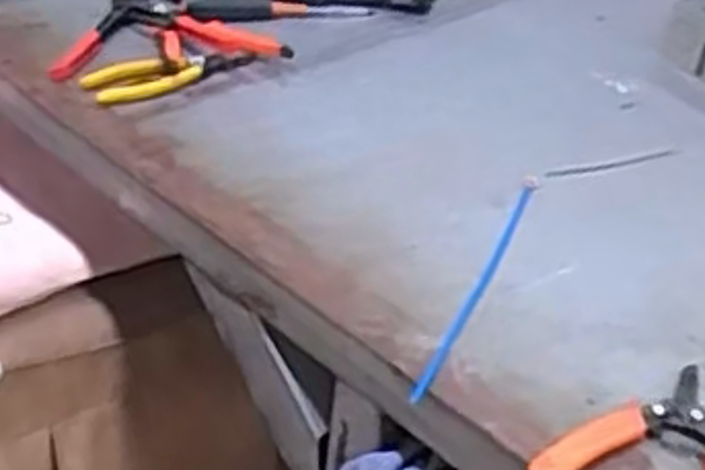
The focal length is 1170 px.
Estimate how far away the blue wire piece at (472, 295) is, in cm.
77.6
